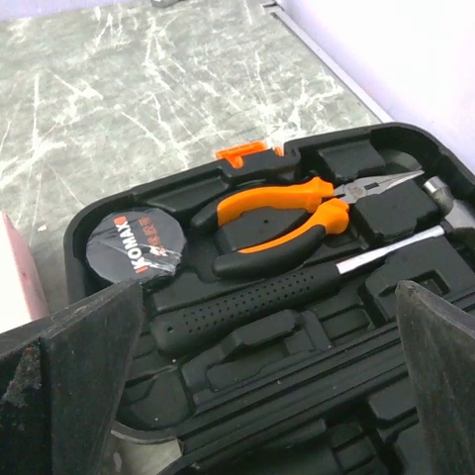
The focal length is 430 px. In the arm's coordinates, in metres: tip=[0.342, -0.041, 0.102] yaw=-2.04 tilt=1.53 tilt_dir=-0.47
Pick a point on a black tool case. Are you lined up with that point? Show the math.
Black tool case: pixel (287, 400)
Spot straight below the gripper: (266, 365)
Offset right in the image ~ 0.009 m
Offset up in the image ~ -0.016 m
Image right, in the arm's axes = (cos(yaw), sin(yaw)) = (cos(-2.04), sin(-2.04)) = (-0.452, -0.892)
Image up, in the arm's axes = (-sin(yaw), cos(yaw)) = (0.892, -0.452)
Move = offset right * image right + offset up * image up = 0.009 * (-0.452, -0.892) + (-0.016) * (0.892, -0.452) = (-0.018, -0.001) m
New position = tip + move = (0.342, -0.041) + (-0.018, -0.001) = (0.324, -0.042) m
Length of the move = sqrt((-0.018)**2 + (-0.001)**2) = 0.018 m
Lined up (within 0.02 m)? 0.018 < 0.02, so yes
